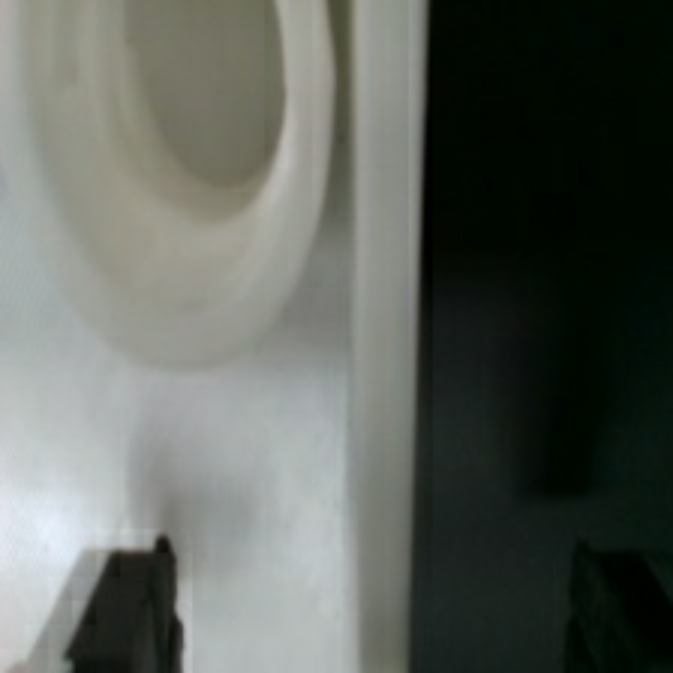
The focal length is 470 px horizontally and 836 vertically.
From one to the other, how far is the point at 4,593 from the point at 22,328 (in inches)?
1.35

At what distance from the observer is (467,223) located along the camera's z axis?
10.9 centimetres

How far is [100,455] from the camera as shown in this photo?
99mm

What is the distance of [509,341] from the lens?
4.50 inches

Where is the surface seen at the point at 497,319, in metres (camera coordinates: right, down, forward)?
(0.037, -0.001, 0.113)

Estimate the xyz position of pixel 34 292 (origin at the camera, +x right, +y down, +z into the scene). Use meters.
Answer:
(-0.072, -0.005, 0.112)

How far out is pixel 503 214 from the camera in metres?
0.108

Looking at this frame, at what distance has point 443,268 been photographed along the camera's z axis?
0.111 metres

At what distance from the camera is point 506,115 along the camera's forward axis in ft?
0.340

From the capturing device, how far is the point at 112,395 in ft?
0.335

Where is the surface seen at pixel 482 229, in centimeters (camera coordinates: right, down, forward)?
(3.2, -1.3, 10.9)

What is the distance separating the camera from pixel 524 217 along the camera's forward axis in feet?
0.355

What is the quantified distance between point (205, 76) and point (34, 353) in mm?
57

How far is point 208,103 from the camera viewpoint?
10.5 centimetres
